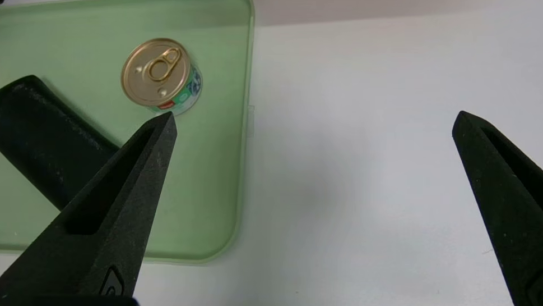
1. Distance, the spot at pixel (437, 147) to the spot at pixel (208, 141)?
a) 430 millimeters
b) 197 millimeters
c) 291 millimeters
b
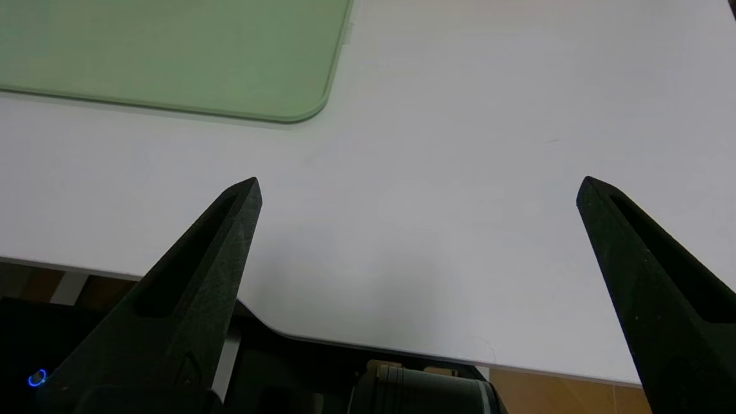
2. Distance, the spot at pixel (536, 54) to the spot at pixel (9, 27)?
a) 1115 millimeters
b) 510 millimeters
b
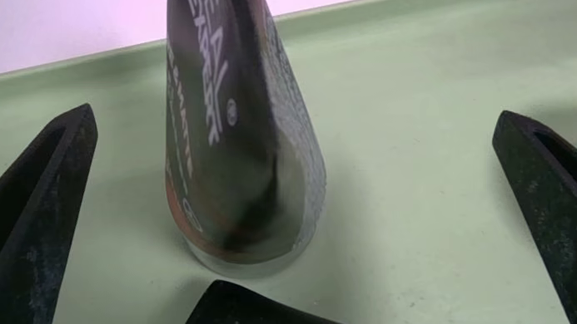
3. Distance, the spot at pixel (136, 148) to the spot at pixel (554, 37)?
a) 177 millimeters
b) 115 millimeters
a
